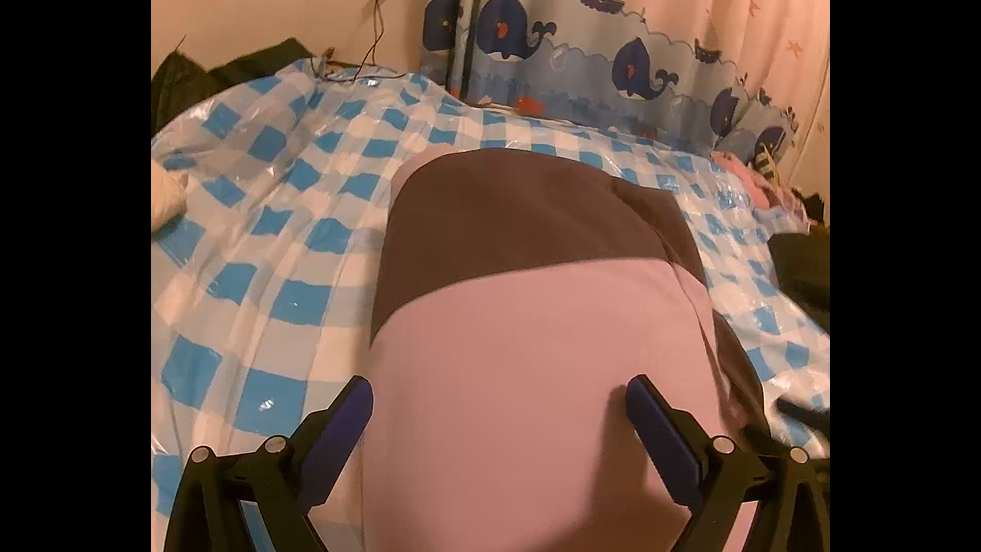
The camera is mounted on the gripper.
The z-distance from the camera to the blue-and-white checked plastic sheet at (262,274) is 25.9 cm.
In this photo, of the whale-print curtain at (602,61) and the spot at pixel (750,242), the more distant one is the whale-print curtain at (602,61).
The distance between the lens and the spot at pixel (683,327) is 14.2 cm.
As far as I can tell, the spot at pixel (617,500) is 9.1 cm from the camera.
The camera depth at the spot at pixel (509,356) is 12.6 cm.
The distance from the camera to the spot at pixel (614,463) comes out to 10.0 cm.
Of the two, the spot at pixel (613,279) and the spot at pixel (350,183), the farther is the spot at pixel (350,183).
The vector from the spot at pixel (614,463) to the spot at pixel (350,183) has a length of 47.5 cm.
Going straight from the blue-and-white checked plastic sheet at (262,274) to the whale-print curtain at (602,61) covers 105.9 cm.
